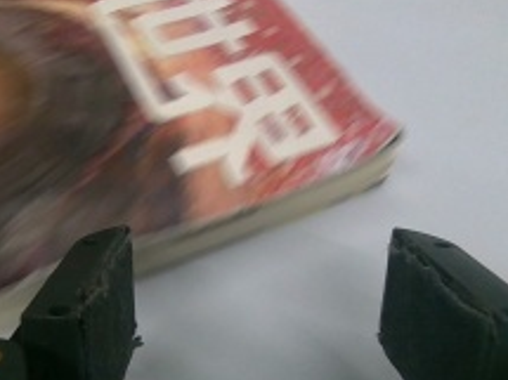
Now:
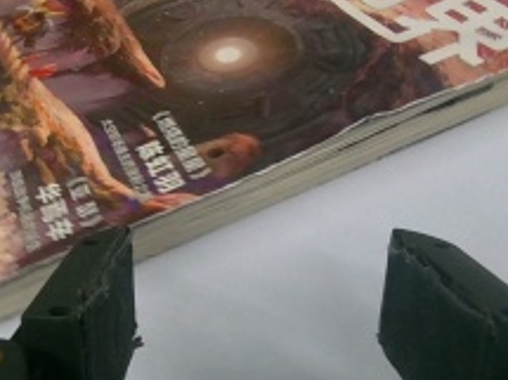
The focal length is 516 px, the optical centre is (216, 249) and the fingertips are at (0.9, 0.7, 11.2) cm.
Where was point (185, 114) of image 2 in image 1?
out of view
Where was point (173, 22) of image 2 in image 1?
out of view
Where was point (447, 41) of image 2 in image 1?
[220, 131]
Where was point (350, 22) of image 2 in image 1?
[112, 72]
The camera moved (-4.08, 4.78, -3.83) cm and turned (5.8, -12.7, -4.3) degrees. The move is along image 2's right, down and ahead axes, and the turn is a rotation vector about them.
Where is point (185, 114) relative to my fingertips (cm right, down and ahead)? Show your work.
In image 1: out of view, so can't triangulate
Estimated depth ≈ 16.6 cm
Right of the camera = (x − centre x) × depth ÷ focal length = (185 − 216) × 16.6 ÷ 516 = -1.0 cm
Down from the camera = (y − centre y) × depth ÷ focal length = (114 − 249) × 16.6 ÷ 516 = -4.3 cm
Offset = (right, down, depth) − fingertips = (-1.0, -4.3, 16.6) − (0.9, 0.7, 11.2) = (-1.9, -5.0, 5.4) cm
Between the fingers? no
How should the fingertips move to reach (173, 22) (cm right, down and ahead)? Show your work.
In image 1: out of view, so can't triangulate
Estimated depth ≈ 19.8 cm
Right of the camera = (x − centre x) × depth ÷ focal length = (173 − 216) × 19.8 ÷ 516 = -1.6 cm
Down from the camera = (y − centre y) × depth ÷ focal length = (22 − 249) × 19.8 ÷ 516 = -8.7 cm
Offset = (right, down, depth) − fingertips = (-1.6, -8.7, 19.8) − (0.9, 0.7, 11.2) = (-2.5, -9.4, 8.6) cm
Between the fingers? no
